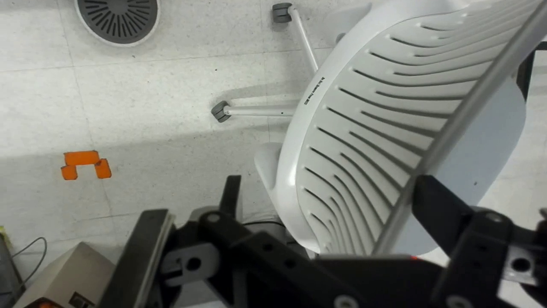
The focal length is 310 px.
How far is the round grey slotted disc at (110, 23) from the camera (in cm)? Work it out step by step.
True size: about 22.4 cm
Endpoints: (82, 23), (158, 23)
Size in the image = 158 - 82 = 76 px
Distance from the camera = focal length * true size / size in the image = 310 * 22.4 / 76 = 91.4 cm
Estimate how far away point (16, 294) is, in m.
1.131
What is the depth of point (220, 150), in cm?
114.7
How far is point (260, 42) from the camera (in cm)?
105.8
